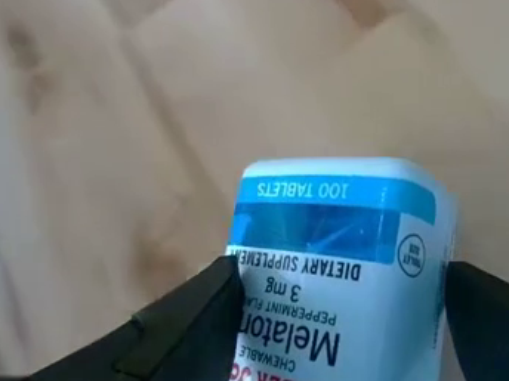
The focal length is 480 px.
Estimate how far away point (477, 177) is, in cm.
12.4
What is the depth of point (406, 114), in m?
0.133
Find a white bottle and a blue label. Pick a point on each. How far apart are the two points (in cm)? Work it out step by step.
White bottle: at (342, 220), depth ≈ 9.1 cm
Blue label: at (358, 191), depth ≈ 9.1 cm
Gap across the image ≈ 0.6 cm
Depth gap = 9.1 - 9.1 = 0.0 cm
Total distance = √(gap across the image² + depth gap²) = √(0.6² + 0.0²) = 0.6 cm
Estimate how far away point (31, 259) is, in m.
0.156
